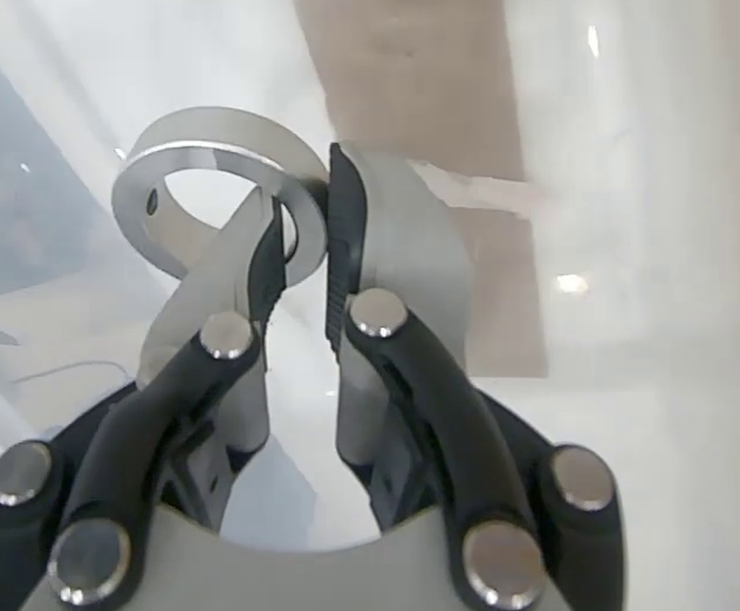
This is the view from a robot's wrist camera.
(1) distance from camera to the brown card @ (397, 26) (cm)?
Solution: Approx. 15.6 cm.
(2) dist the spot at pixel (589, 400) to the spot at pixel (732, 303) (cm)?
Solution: Approx. 7.1 cm.
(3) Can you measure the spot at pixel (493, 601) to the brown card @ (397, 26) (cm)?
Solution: Approx. 14.4 cm.
